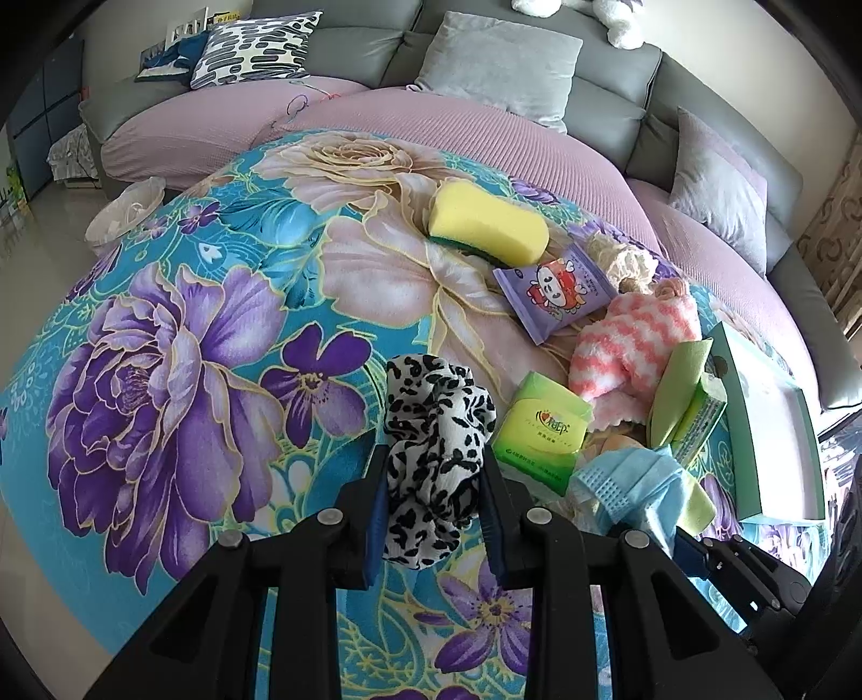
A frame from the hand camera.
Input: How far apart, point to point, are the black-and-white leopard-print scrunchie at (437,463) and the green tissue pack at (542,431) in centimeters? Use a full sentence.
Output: The direct distance between the black-and-white leopard-print scrunchie and the green tissue pack works out to 9.2 centimetres.
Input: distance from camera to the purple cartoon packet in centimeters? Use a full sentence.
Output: The camera depth at the purple cartoon packet is 22.6 centimetres.
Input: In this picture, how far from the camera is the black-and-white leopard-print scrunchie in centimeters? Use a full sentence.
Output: The black-and-white leopard-print scrunchie is at a depth of 9.5 centimetres.
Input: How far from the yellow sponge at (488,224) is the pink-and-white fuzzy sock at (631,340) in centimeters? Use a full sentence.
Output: The yellow sponge lies at a distance from the pink-and-white fuzzy sock of about 13.5 centimetres.
